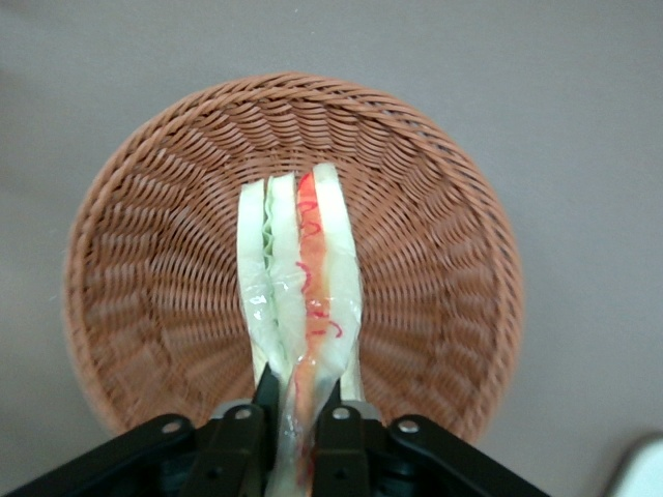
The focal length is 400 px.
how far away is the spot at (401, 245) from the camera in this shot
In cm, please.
About 28.7cm.
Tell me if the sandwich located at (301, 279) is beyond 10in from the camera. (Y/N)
N
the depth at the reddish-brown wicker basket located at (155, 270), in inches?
The camera is 11.6in from the reddish-brown wicker basket located at (155, 270).
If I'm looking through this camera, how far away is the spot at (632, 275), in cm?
Its depth is about 30.1cm.
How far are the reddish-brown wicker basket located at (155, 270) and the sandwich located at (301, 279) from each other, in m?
Roughly 0.189m.
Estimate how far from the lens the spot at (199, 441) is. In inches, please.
4.4in from the camera.
